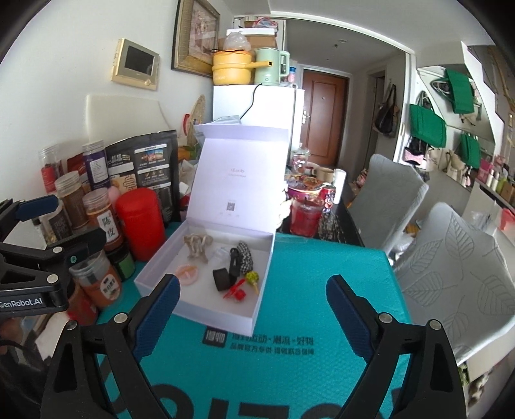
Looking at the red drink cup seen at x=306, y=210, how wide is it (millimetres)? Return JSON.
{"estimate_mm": 75}

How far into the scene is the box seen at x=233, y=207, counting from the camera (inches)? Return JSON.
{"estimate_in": 17.9}

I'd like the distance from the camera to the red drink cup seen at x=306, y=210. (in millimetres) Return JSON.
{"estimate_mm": 476}

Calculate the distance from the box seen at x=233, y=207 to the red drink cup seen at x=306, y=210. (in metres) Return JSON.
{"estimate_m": 0.178}

